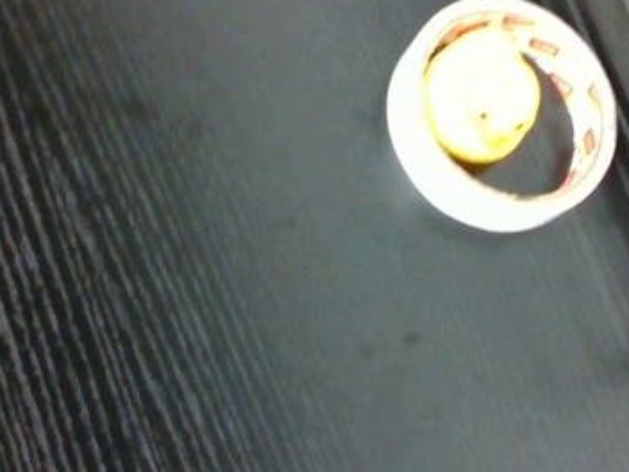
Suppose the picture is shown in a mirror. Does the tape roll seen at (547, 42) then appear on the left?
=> yes
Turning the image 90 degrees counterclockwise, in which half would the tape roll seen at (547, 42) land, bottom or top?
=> top
